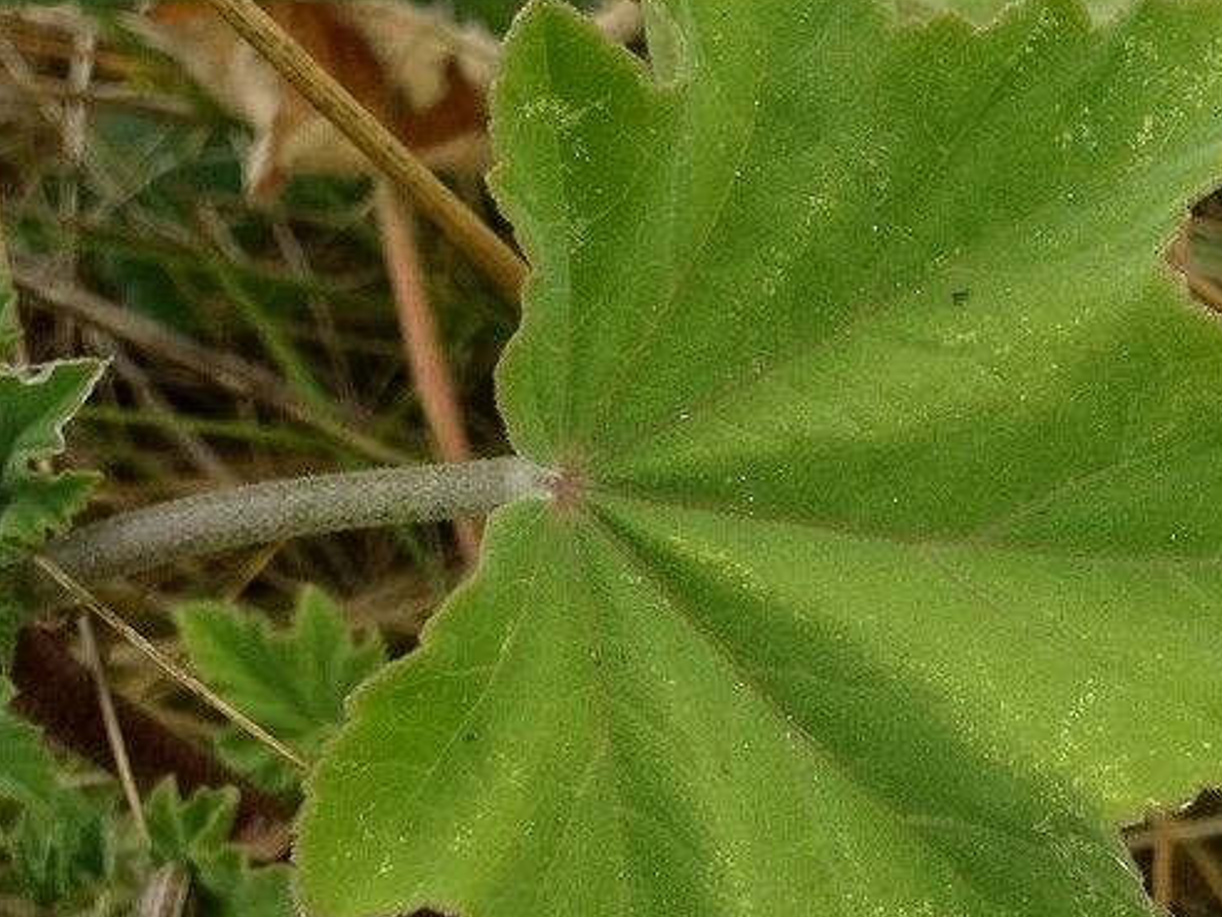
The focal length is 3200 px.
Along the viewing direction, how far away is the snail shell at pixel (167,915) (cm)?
28.2 centimeters or so.
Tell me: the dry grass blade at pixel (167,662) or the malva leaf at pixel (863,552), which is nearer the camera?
It looks like the malva leaf is nearer.
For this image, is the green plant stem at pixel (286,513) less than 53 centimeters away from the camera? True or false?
True
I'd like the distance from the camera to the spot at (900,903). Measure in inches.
About 9.8 inches from the camera.
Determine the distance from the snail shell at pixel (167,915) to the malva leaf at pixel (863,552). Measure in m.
Just about 0.073 meters.
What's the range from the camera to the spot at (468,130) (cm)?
About 35.7 centimeters.
